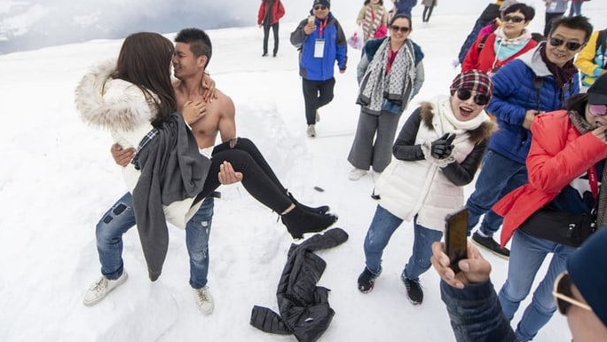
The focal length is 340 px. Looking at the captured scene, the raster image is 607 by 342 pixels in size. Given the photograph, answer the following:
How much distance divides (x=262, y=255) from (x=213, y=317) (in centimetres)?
77

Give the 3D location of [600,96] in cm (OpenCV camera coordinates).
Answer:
(152, -38, 195)

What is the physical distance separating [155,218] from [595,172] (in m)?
2.72

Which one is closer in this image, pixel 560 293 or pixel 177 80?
pixel 560 293

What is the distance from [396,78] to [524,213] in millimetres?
2336

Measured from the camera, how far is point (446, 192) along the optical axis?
2.63 metres

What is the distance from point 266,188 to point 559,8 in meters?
13.0

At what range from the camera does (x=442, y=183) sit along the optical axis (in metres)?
2.61

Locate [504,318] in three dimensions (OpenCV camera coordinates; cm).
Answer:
(71, 53, 129)

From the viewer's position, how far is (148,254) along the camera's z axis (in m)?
2.23

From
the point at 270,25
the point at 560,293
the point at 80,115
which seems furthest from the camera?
the point at 270,25

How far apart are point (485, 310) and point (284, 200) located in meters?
1.66

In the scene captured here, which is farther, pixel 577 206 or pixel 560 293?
pixel 577 206

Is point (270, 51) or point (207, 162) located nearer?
point (207, 162)

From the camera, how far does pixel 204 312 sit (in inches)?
107

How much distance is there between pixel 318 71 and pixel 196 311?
3939 millimetres

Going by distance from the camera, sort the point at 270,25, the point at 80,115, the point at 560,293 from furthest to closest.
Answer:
1. the point at 270,25
2. the point at 80,115
3. the point at 560,293

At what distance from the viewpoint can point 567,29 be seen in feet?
9.26

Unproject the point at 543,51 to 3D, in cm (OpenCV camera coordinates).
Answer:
(191, -96, 298)

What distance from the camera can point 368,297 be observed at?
10.1ft

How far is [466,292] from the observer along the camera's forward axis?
126cm

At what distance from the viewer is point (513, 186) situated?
3524 millimetres

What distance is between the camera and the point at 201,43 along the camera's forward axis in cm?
239
